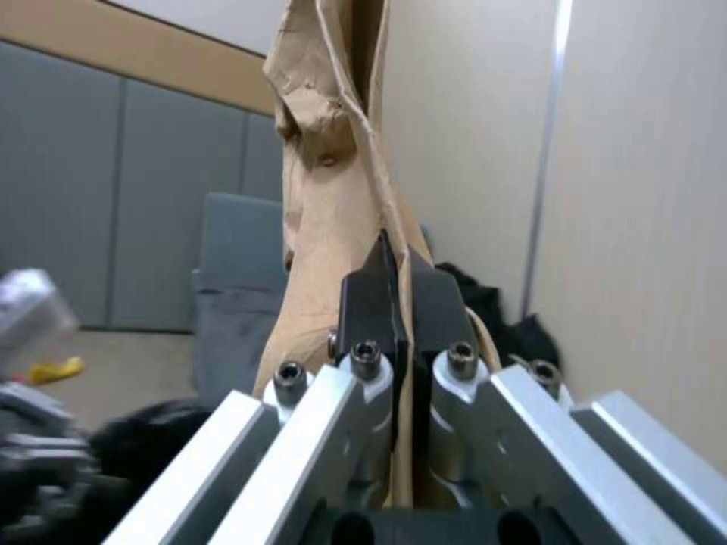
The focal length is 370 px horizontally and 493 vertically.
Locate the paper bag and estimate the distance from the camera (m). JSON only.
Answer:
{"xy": [333, 197], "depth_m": 0.168}

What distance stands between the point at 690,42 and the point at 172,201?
183.2cm

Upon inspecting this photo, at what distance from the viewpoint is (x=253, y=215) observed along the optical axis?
170.1cm

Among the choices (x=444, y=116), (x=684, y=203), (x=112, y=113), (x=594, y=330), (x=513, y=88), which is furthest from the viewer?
(x=112, y=113)

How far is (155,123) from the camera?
5.444 feet

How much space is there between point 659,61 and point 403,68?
1075 mm

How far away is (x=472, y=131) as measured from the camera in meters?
1.234

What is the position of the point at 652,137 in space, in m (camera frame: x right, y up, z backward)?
(0.588, 0.210, -0.752)

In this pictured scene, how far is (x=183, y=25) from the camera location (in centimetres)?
166.4

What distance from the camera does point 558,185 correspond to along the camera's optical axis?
935 millimetres

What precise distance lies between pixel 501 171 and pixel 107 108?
1622 millimetres

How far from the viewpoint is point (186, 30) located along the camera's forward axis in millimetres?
1671

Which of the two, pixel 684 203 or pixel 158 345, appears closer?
pixel 684 203

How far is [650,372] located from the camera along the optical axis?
0.730 m

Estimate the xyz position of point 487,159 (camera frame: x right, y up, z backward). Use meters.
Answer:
(0.382, 0.270, -1.162)

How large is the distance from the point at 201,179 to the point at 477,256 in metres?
1.315

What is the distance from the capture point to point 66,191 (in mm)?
1555

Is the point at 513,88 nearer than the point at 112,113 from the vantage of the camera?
Yes
